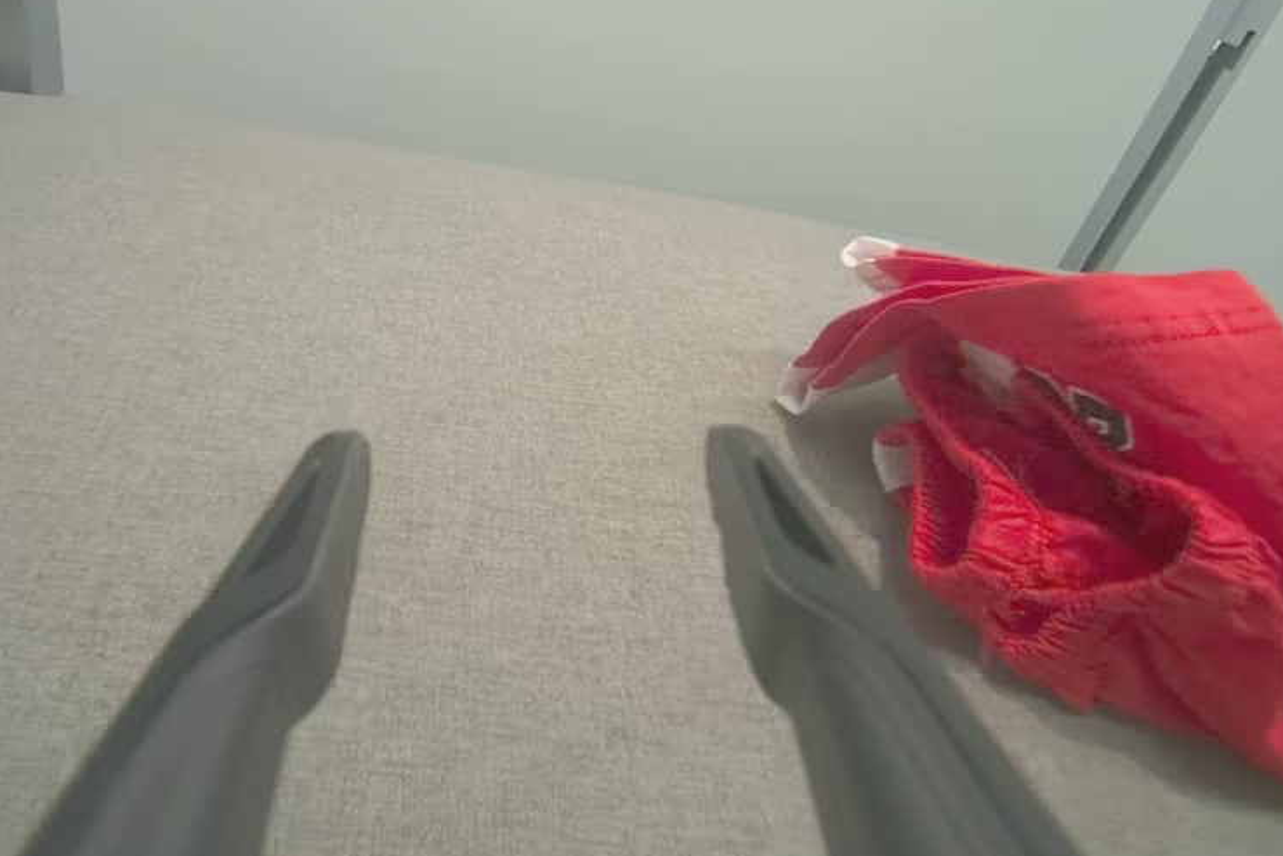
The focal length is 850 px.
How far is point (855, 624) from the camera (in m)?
0.075
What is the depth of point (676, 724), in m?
0.200
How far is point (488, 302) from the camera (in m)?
0.324
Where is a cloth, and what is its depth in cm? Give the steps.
Pixel: (1134, 460)
Opposite edges: (1082, 705), (1235, 273)
Span in the image = √((1235 − 1082)² + (705 − 273)²) = 458 px
True span ≈ 12.1 cm
Depth = focal length × true span / span in the image = 850 × 12.1 / 458 = 22.5 cm
